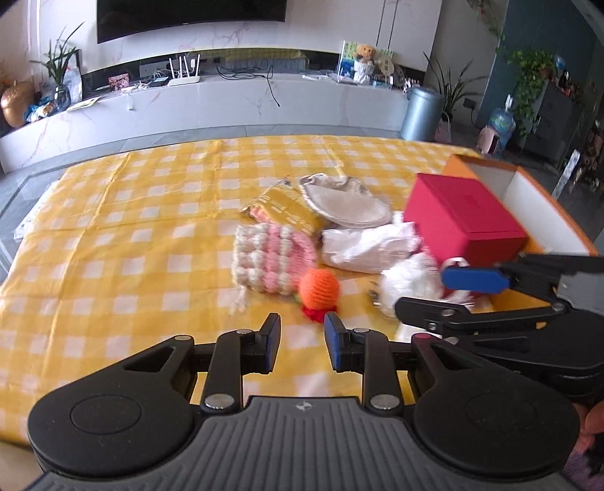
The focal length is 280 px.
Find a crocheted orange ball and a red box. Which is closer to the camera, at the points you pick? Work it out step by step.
Crocheted orange ball: at (319, 287), depth ≈ 27.4 cm
Red box: at (464, 226), depth ≈ 24.8 cm
Comparison: 24.8 < 27.4
Closer: red box
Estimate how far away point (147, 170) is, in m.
0.463
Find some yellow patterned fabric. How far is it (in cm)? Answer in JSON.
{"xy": [289, 209], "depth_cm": 36.0}
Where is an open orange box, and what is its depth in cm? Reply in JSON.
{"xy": [528, 196], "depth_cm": 41.9}
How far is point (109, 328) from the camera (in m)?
0.249
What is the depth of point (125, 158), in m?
0.499
